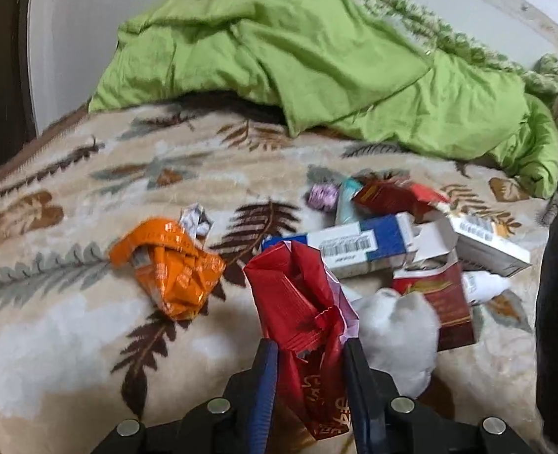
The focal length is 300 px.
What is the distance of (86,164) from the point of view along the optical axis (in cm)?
36.5

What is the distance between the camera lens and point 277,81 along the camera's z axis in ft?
1.474

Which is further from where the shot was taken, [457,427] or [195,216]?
[195,216]

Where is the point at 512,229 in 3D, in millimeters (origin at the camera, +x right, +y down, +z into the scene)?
(330, -8, 342)

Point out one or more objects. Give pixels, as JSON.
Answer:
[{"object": "bed", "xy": [40, 345]}]

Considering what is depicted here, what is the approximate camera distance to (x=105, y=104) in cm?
53.0

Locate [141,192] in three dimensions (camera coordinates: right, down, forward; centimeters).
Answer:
(-14.9, -4.0, 30.5)

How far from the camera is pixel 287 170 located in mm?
373

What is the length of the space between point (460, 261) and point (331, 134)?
342 mm

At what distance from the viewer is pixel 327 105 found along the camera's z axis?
18.94 inches

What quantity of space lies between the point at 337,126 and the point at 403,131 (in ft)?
0.452

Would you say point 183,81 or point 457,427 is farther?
point 183,81

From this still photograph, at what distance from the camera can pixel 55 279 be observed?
196mm

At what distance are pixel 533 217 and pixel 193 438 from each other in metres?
0.568

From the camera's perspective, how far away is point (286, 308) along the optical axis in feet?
0.402

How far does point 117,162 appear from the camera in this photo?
0.368m

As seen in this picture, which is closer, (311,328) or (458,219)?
(311,328)

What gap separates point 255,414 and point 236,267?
0.527 ft
